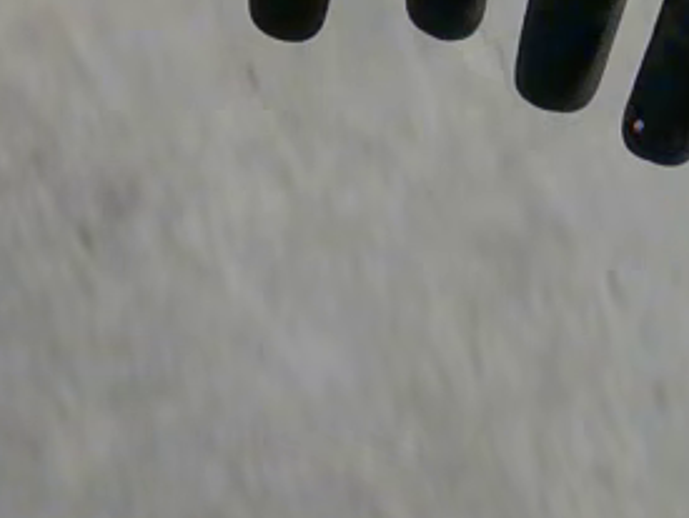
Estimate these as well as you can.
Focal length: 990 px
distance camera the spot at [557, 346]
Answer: 28.1 inches
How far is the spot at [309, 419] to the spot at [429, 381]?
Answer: 3.5 inches
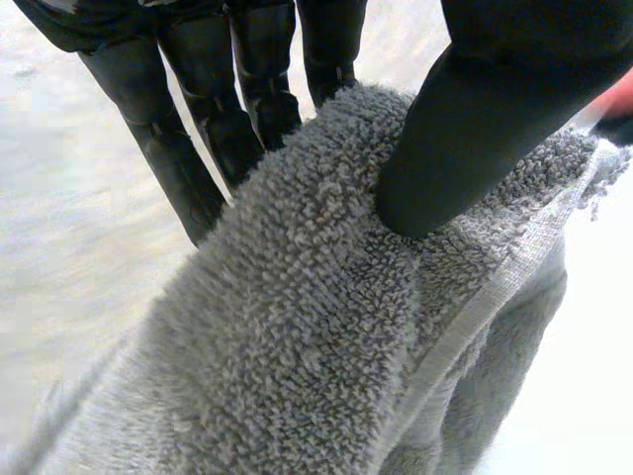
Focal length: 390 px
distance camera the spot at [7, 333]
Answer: 19.0 inches
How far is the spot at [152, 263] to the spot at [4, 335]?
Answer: 7.6 inches
